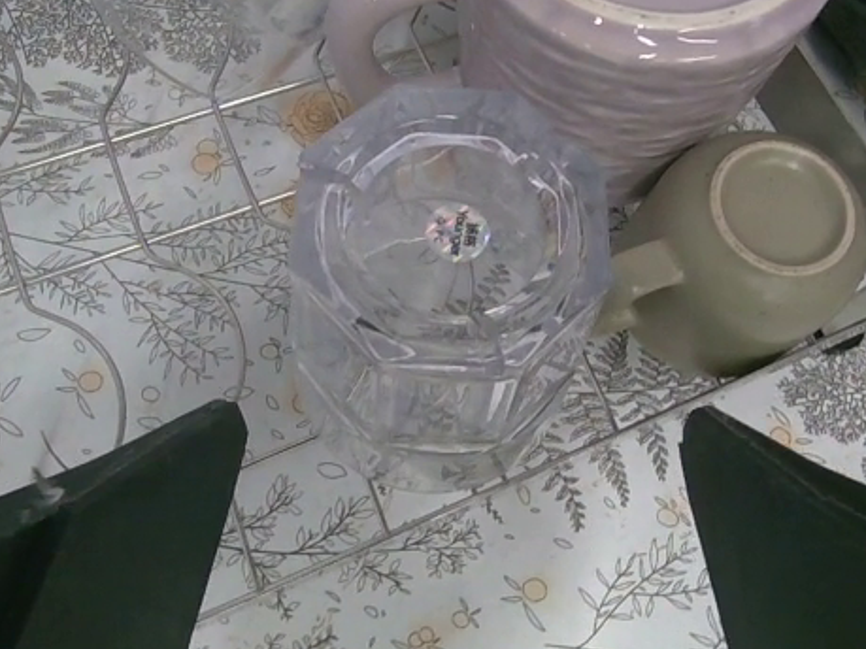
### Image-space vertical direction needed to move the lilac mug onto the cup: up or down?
down

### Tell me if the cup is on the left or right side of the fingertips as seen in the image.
right

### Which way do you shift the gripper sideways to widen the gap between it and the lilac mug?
left

